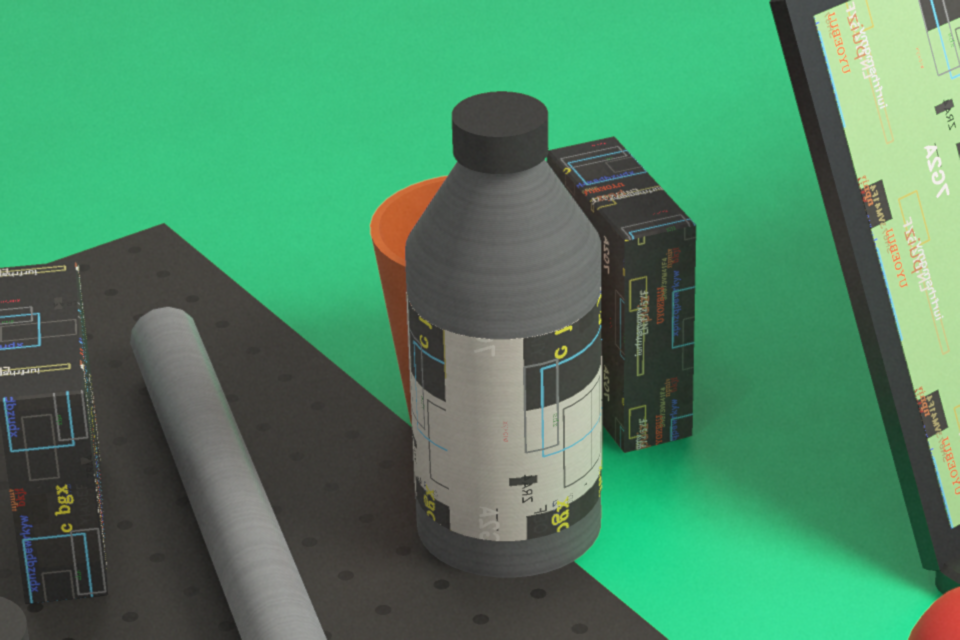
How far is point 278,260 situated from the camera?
1125mm

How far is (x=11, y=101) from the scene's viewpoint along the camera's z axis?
4.082 ft

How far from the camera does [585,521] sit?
0.950 meters

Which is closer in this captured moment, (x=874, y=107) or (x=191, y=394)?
(x=874, y=107)

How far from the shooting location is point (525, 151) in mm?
882

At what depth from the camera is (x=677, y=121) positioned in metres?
1.214

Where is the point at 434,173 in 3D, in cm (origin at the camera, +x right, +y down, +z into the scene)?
(-1.9, -6.0, 118.1)

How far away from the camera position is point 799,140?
1.198 m

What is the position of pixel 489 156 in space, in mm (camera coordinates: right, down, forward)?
(3, -50, 881)

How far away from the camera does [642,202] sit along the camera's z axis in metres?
0.981

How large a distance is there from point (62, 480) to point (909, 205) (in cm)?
28.4

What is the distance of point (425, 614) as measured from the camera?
93.0cm

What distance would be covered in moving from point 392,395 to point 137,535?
4.71 inches

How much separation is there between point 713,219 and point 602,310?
16.1 centimetres

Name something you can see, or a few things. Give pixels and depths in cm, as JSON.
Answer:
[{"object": "box", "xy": [51, 433], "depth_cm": 90.6}]

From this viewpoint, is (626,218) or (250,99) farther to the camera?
(250,99)

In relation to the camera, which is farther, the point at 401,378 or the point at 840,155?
the point at 401,378

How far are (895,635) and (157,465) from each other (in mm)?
265
